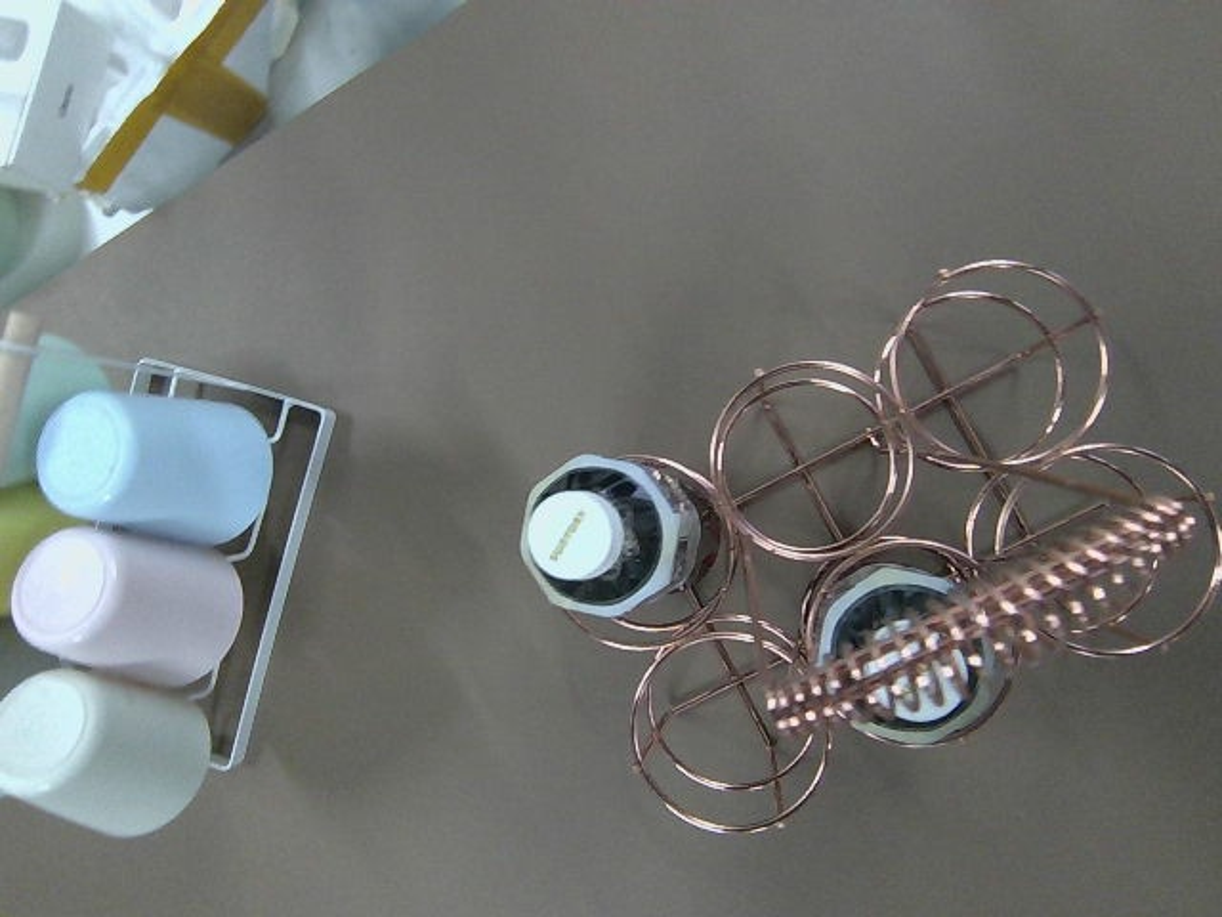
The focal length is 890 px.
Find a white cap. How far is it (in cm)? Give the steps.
Location: (575, 530)
Edge pixels: (527, 535), (623, 535)
Span in the image = 623 - 527 = 96 px
True span ≈ 3.8 cm
Distance from the camera = focal length × true span / span in the image = 890 × 3.8 / 96 = 35.2 cm
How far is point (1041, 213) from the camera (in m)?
0.46
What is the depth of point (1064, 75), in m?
0.45
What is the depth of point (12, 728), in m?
0.38
